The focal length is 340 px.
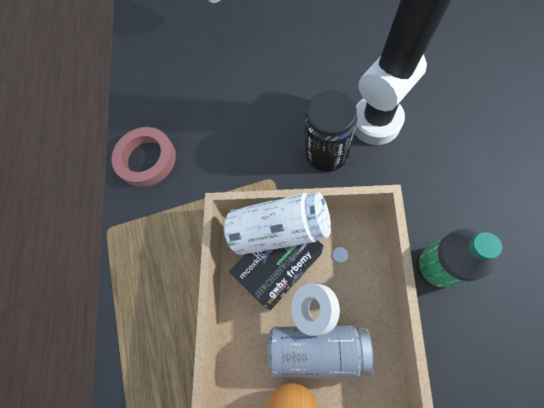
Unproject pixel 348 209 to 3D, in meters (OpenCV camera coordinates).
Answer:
(0.130, 0.009, 0.577)

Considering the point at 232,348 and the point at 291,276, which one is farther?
the point at 232,348

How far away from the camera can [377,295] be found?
0.53 meters

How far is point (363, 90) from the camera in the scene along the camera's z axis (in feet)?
1.70

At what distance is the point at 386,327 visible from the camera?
0.51 m

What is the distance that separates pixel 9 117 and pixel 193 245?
1660 millimetres

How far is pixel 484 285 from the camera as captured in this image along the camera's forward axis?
1.705 feet

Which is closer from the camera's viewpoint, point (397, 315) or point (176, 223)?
point (397, 315)

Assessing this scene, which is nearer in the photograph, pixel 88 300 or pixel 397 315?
pixel 397 315

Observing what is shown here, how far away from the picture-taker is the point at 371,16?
2.359ft

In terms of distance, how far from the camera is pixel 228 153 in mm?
641

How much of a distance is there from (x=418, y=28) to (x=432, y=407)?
0.45m

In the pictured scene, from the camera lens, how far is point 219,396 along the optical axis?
49.9cm

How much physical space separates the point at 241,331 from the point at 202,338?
0.273 feet

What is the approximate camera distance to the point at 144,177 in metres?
0.61

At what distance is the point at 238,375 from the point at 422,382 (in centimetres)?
25.6

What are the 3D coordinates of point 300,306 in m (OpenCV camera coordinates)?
(0.039, 0.141, 0.466)
